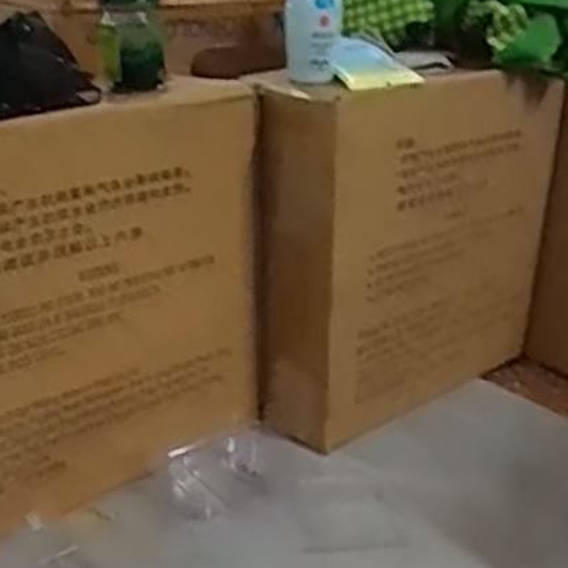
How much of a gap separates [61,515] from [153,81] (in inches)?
12.19

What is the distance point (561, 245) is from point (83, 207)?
1.484ft

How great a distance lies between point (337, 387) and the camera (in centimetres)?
68.3

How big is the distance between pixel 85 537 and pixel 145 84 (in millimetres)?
314

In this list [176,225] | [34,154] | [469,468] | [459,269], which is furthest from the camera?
[459,269]

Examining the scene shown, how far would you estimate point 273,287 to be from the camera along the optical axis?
0.675m

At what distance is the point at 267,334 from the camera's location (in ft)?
2.255

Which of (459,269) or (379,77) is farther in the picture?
(459,269)

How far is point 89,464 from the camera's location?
2.028 feet

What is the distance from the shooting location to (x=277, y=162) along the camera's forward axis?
650mm

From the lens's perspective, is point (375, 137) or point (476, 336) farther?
point (476, 336)

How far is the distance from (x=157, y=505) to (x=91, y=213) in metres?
0.208

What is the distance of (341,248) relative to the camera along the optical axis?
24.99 inches

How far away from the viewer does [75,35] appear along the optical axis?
79.6 cm

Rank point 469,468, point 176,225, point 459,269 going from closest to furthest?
point 176,225
point 469,468
point 459,269

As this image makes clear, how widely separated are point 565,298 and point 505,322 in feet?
0.189

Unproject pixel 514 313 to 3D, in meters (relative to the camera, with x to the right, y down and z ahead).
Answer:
(0.210, 0.027, 0.829)

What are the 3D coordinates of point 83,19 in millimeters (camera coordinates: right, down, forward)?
(-179, -235, 793)

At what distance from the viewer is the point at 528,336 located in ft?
2.803

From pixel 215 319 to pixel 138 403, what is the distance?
0.279ft

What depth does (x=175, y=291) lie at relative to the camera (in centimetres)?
63.1

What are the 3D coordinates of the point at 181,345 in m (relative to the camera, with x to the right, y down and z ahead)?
(-0.075, 0.045, 0.650)

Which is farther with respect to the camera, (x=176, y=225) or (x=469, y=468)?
(x=469, y=468)
